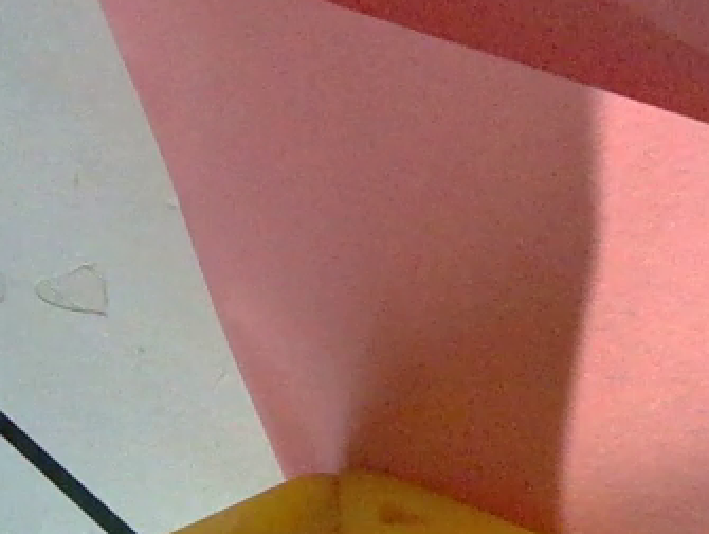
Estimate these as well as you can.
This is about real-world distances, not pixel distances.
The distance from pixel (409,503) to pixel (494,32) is 2 inches.
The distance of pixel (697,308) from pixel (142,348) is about 3 inches.
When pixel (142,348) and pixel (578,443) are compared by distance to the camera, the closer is pixel (578,443).
